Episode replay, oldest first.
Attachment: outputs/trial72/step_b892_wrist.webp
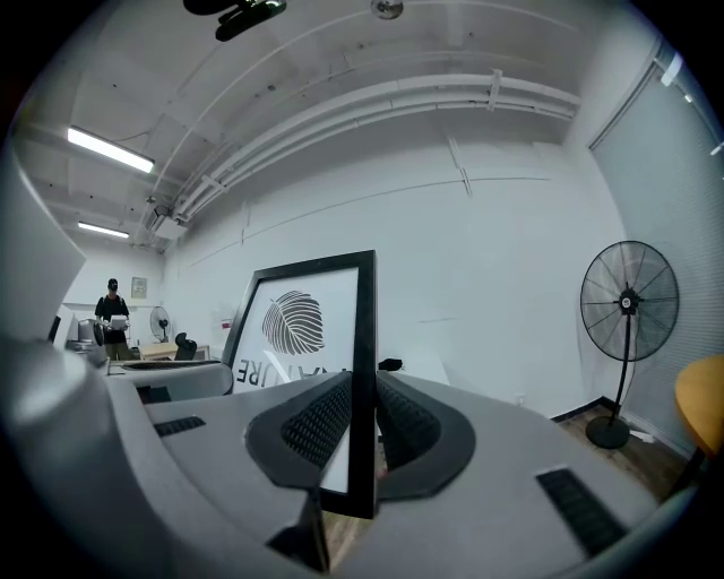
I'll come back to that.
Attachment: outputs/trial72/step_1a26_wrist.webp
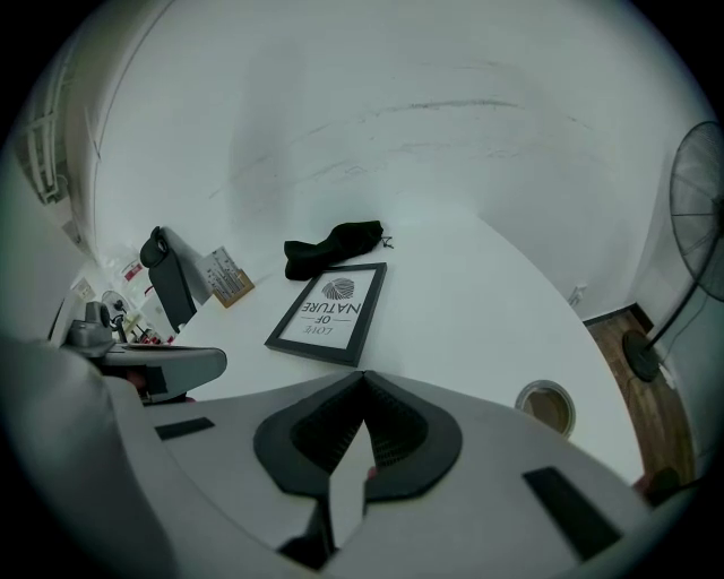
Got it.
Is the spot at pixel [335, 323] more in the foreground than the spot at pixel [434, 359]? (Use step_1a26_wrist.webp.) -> No.
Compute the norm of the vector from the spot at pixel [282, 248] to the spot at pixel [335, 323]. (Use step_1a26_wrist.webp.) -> About 0.479 m.
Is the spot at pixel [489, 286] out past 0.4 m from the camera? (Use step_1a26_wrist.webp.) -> No.
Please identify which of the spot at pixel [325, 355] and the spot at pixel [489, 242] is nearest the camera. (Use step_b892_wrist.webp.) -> The spot at pixel [325, 355].
